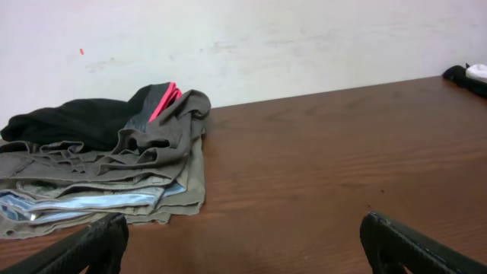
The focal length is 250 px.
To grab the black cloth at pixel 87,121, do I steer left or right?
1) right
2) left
2)
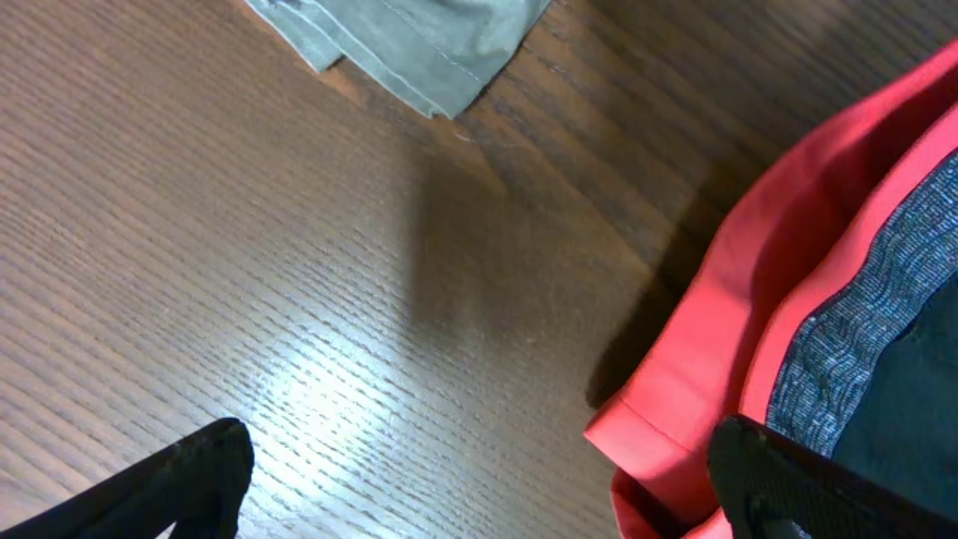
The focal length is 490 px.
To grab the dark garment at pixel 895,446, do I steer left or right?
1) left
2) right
2)
